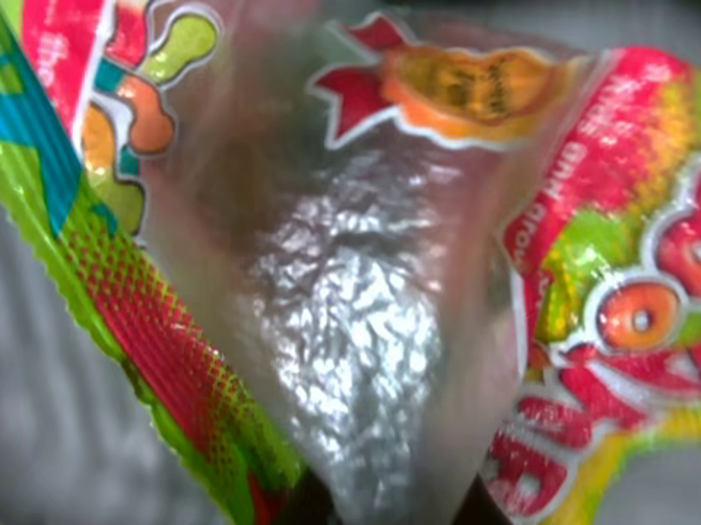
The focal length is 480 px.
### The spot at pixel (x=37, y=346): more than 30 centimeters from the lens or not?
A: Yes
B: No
B

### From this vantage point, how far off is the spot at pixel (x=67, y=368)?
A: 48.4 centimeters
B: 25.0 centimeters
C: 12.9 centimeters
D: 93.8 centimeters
C

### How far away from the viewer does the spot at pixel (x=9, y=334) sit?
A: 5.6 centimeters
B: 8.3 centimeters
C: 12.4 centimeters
C

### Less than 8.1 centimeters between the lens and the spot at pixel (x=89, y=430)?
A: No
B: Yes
A

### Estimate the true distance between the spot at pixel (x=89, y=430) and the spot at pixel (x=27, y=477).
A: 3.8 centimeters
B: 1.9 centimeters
B

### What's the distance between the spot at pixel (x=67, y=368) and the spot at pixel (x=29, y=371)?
0.9 centimeters

